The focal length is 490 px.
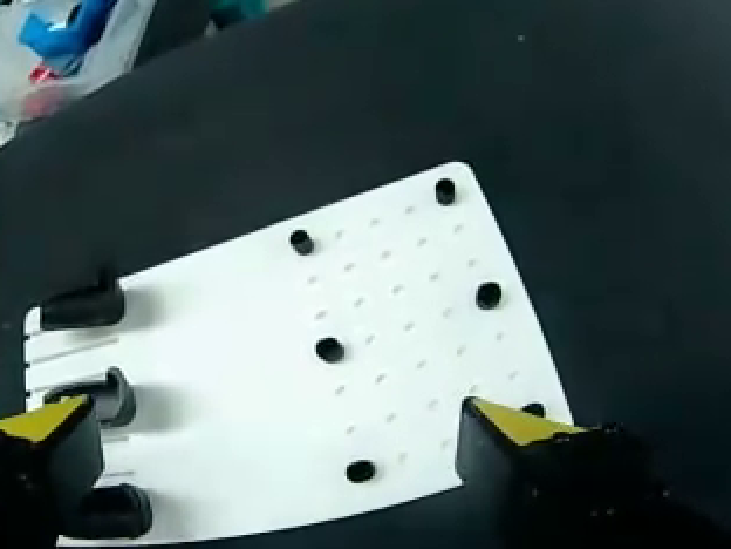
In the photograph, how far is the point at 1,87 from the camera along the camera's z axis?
0.605 meters

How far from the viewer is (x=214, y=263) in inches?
10.59

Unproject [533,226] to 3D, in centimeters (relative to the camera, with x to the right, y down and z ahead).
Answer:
(9.1, -2.4, 25.6)

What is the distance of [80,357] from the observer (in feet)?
0.856

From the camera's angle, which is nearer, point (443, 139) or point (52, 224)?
point (443, 139)

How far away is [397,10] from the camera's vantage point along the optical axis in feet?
1.080

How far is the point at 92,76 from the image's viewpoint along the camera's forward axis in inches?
18.70

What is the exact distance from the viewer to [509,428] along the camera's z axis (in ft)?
0.319

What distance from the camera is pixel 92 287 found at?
0.247 meters

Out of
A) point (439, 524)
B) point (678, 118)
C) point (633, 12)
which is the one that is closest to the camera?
point (439, 524)

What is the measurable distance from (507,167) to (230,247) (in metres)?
0.164

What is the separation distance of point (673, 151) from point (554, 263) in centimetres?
11.4

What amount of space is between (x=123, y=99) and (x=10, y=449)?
353mm

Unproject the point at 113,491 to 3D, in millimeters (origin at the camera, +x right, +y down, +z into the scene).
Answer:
(-111, 105, 193)

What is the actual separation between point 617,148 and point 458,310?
0.141m

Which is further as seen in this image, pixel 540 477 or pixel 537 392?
pixel 537 392

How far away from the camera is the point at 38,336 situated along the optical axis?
0.271 m

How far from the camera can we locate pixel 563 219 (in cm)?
25.5

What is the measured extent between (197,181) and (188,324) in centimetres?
9.9

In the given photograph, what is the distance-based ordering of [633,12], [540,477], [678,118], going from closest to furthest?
1. [540,477]
2. [678,118]
3. [633,12]

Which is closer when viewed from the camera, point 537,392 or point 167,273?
point 537,392

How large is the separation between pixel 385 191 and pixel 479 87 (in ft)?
0.322

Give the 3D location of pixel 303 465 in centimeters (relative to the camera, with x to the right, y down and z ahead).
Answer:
(-2.7, 9.3, 22.5)
